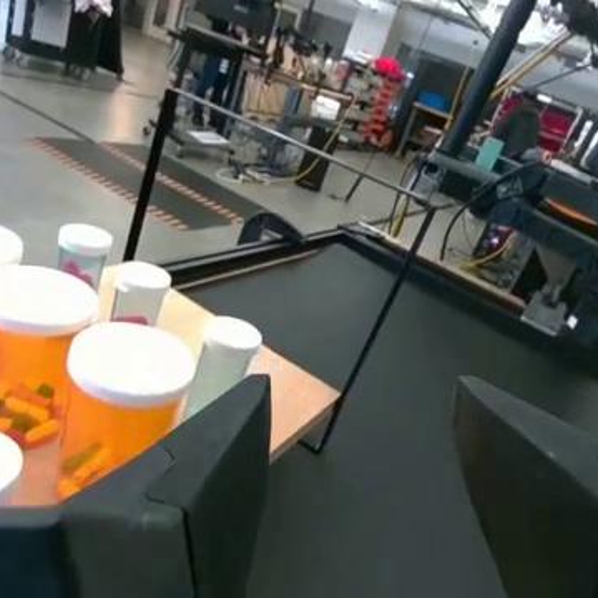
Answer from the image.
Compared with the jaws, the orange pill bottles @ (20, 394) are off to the left.
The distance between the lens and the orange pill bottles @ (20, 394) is 22 centimeters.
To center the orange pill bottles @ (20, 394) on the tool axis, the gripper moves 13 centimeters to the left and 5 centimeters down.
